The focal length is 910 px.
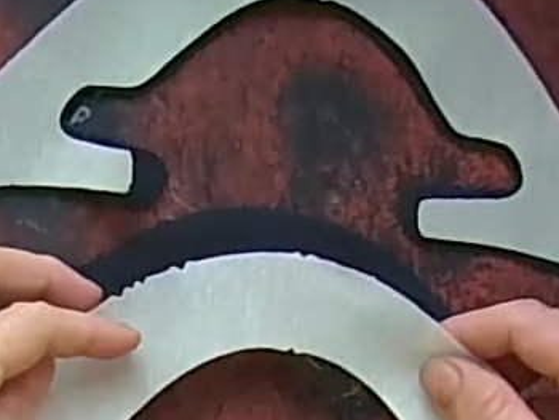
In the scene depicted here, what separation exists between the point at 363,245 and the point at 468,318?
0.185ft

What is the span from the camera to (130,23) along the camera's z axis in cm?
34.0

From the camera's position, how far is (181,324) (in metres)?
0.32

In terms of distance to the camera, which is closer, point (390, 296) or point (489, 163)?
point (390, 296)

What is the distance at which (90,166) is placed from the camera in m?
0.34

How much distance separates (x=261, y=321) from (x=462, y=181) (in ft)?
0.32

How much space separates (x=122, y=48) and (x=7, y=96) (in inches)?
1.80

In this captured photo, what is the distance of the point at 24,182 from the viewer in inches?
13.09

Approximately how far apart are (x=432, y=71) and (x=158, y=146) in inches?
4.20

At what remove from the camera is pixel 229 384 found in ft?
1.12

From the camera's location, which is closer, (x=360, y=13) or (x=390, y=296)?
(x=390, y=296)

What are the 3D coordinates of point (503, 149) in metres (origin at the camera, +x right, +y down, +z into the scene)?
(0.085, -0.023, 0.358)

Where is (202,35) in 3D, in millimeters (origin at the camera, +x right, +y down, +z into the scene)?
(-29, -65, 345)

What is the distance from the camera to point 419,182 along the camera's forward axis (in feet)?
1.16

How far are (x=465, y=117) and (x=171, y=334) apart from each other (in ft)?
0.46

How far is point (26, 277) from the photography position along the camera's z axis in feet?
0.96

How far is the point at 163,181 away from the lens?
0.34 metres

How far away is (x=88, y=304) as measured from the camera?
307 millimetres

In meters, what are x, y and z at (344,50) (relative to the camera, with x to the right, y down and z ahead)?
(0.024, -0.060, 0.356)

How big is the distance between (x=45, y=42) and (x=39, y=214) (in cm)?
6.3
